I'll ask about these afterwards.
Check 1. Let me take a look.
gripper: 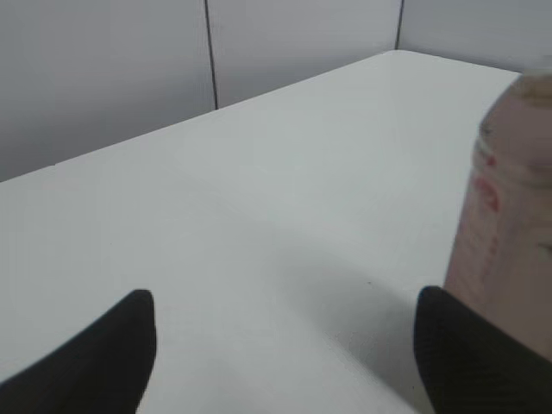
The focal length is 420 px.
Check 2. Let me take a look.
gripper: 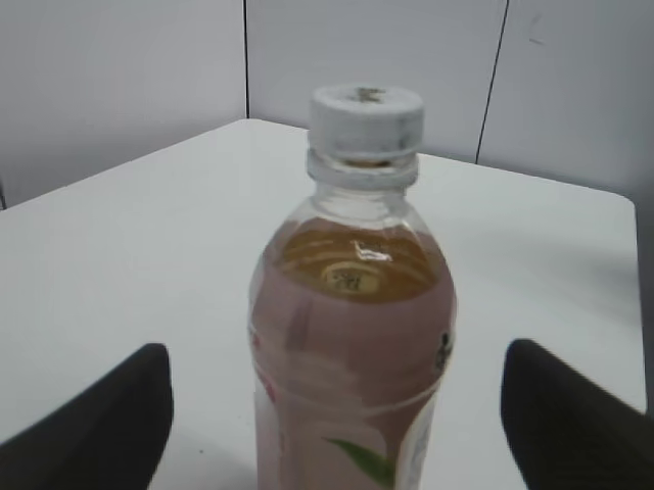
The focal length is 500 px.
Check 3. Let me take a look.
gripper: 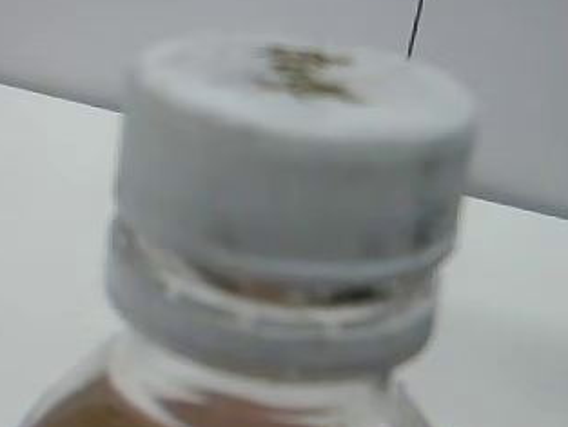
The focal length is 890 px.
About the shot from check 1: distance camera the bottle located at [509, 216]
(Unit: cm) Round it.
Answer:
15 centimetres
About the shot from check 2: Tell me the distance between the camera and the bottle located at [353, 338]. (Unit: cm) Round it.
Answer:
13 centimetres
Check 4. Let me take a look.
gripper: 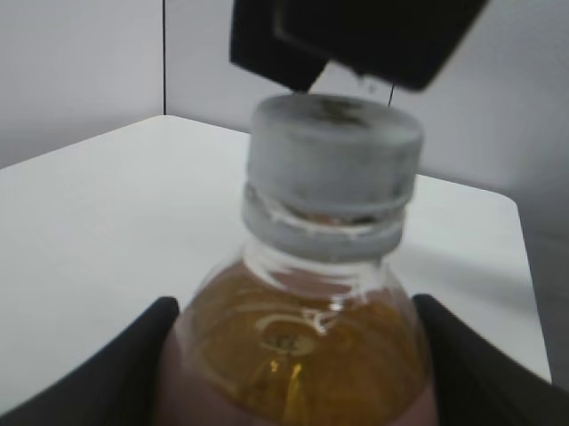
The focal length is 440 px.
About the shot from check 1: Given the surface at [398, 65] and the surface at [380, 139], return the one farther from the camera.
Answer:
The surface at [398, 65]
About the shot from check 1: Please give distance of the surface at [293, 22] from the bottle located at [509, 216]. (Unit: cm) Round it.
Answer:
61 centimetres
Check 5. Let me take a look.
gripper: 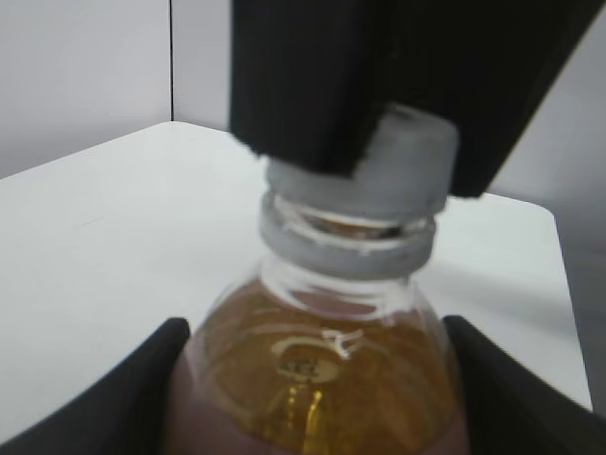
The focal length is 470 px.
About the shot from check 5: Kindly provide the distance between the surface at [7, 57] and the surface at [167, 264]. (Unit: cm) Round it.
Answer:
34 centimetres
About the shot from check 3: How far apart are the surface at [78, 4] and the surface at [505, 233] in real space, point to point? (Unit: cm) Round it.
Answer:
36 centimetres
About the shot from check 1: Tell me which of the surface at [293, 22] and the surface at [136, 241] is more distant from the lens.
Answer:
The surface at [293, 22]
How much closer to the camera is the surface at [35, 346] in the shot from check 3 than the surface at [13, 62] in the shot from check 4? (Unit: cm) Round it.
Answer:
15 centimetres
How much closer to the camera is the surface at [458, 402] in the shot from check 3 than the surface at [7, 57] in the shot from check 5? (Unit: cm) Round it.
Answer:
12 centimetres
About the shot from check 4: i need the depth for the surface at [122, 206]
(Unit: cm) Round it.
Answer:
46 centimetres
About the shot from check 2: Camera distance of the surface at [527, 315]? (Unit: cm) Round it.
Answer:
39 centimetres
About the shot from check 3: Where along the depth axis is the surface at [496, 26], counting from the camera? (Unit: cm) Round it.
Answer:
61 centimetres
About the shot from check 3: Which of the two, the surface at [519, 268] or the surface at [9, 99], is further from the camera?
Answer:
The surface at [9, 99]
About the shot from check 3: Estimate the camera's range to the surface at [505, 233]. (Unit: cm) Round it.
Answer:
59 centimetres
